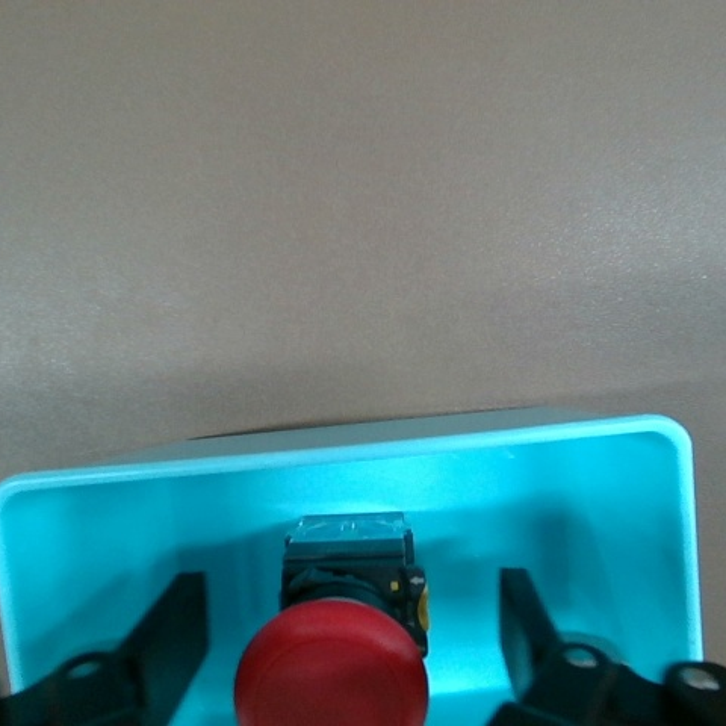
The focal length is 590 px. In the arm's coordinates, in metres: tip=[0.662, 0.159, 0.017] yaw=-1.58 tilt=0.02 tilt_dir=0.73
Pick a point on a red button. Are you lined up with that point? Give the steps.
Red button: pixel (331, 661)
Spot straight below the gripper: (355, 591)
Offset right in the picture ≈ 0.001 m
Offset up in the picture ≈ 0.013 m, after correcting for the viewing angle (in raw pixels, the point is below the landing spot)
Picture right, in the arm's axes = (cos(yaw), sin(yaw)) = (cos(-1.58), sin(-1.58)) = (-0.009, -1.000)
Picture up, in the arm's axes = (-sin(yaw), cos(yaw)) = (1.000, -0.009)
Move = offset right · picture right + offset up · picture up = 0.001 · (-0.009, -1.000) + 0.013 · (1.000, -0.009) = (0.013, -0.001) m
New position = tip + move = (0.662, 0.159) + (0.013, -0.001) = (0.675, 0.158) m
Length of the move = √(0.013² + (-0.001)²) = 0.013 m
Lined up (within 0.02 m)? 0.013 < 0.02, so yes
